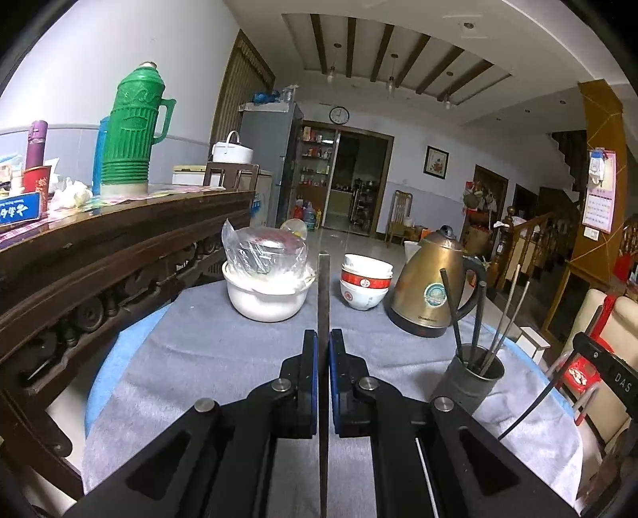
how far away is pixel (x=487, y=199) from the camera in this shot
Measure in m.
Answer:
I'd say 4.17 m.
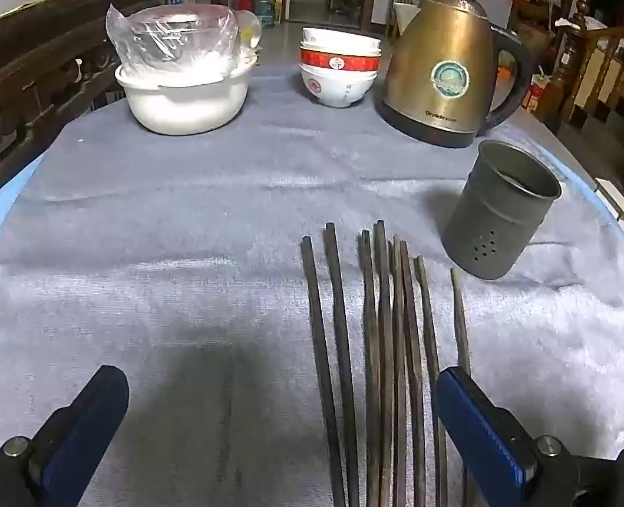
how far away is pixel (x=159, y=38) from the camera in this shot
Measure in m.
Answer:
I'd say 0.31 m.
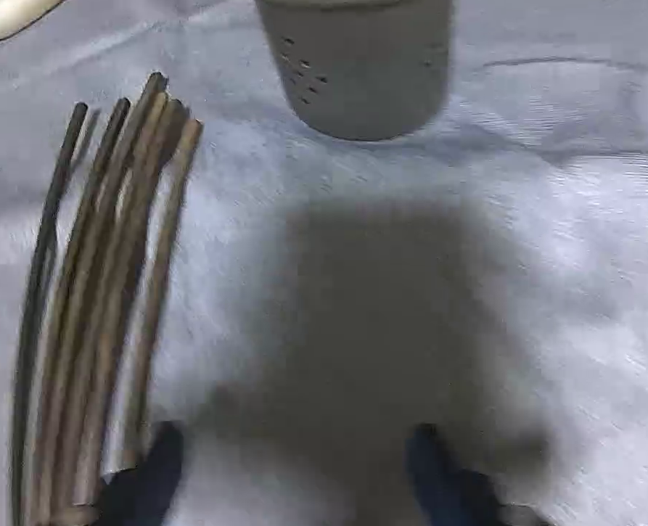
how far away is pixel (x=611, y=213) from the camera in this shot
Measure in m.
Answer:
I'd say 0.15 m.
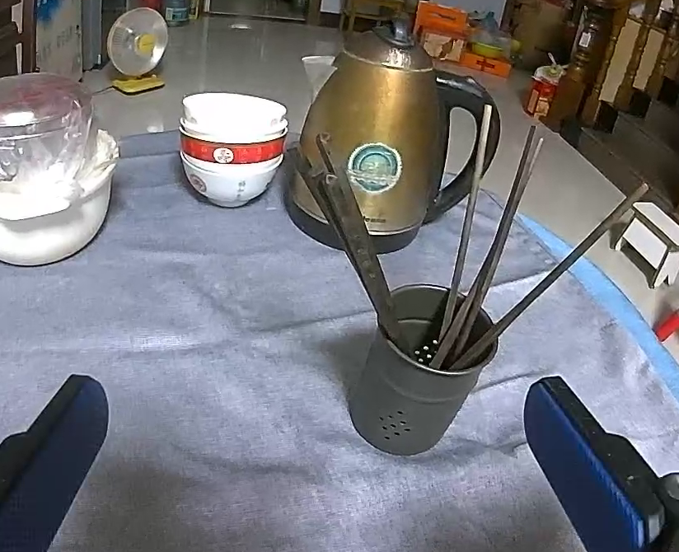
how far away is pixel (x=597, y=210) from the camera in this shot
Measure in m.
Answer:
I'd say 2.20 m.
